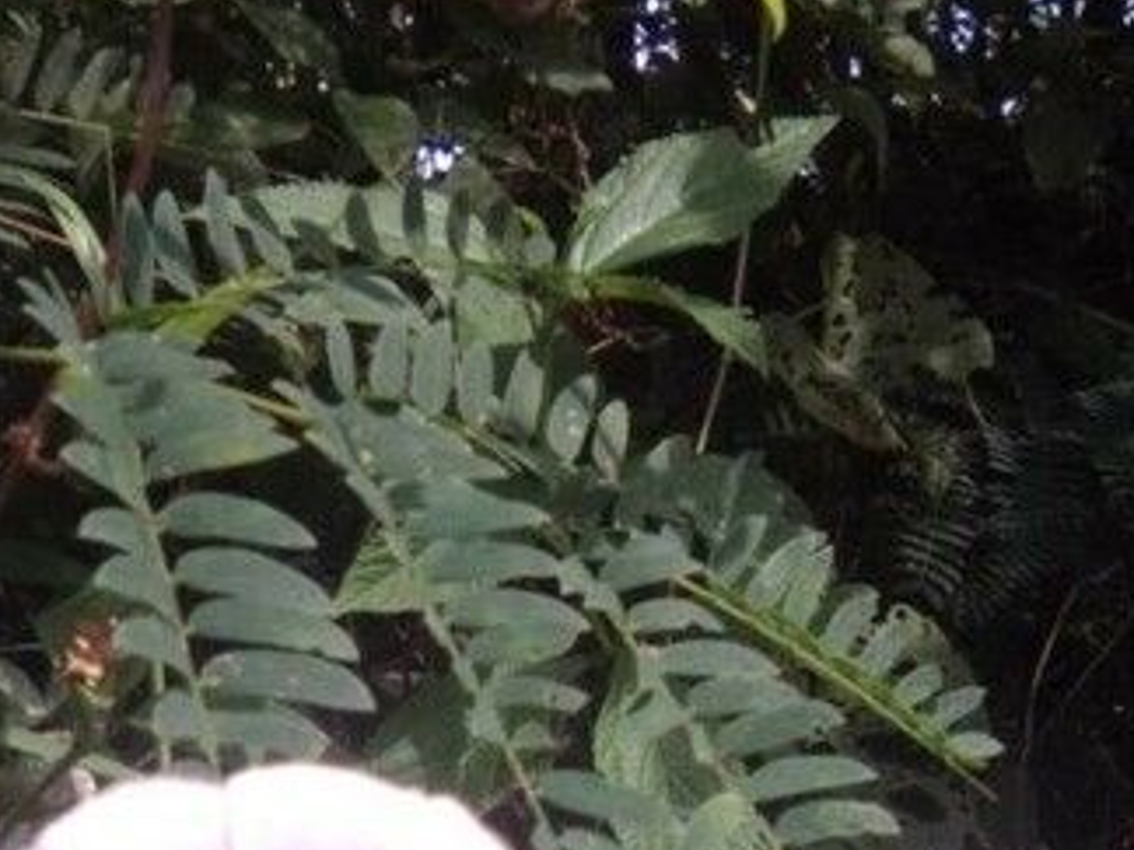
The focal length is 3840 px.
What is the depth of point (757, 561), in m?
0.534
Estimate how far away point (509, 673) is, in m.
0.487
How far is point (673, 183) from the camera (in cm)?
56.5
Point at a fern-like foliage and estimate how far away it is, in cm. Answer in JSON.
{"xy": [201, 554], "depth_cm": 46.2}
